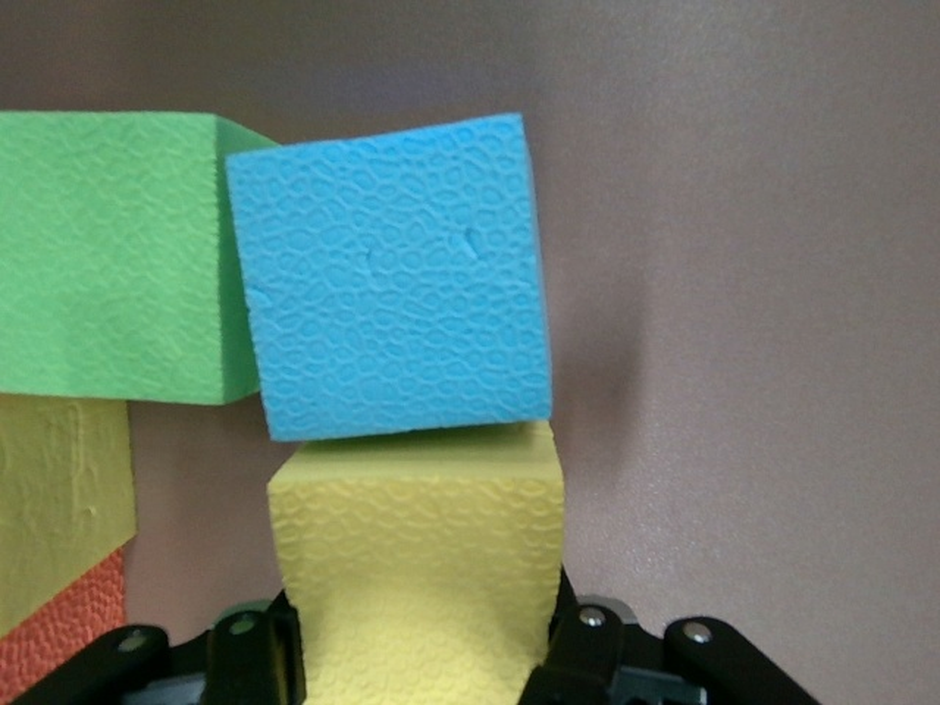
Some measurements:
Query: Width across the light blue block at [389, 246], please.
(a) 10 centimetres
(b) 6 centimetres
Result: b
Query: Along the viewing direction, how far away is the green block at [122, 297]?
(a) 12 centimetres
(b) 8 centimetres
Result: a
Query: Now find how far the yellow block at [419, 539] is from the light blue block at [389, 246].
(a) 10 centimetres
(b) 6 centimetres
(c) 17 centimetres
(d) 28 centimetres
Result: b
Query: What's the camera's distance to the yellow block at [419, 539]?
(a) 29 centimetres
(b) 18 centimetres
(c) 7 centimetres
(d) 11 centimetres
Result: d
